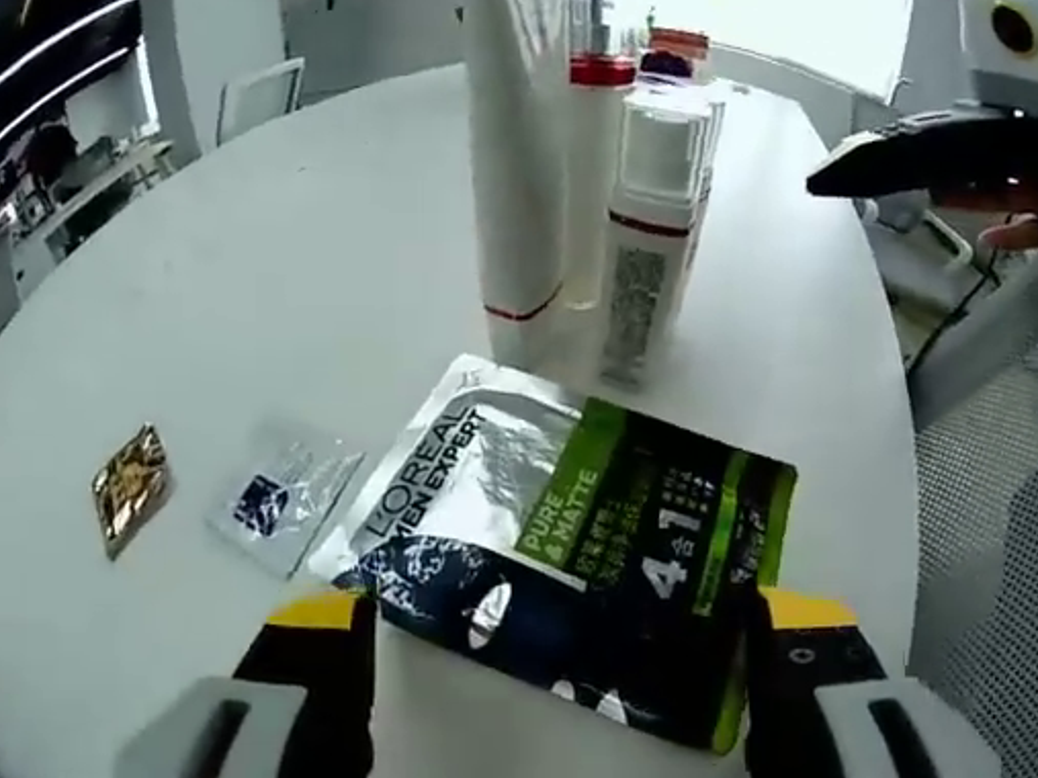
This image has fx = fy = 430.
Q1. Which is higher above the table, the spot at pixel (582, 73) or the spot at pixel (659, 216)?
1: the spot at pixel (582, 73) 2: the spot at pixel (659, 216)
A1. 1

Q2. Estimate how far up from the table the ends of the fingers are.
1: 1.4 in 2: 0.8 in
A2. 2

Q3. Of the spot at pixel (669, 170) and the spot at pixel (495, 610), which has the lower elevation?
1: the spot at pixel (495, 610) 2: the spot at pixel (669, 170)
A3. 1

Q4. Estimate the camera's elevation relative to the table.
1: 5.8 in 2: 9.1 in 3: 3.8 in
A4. 1

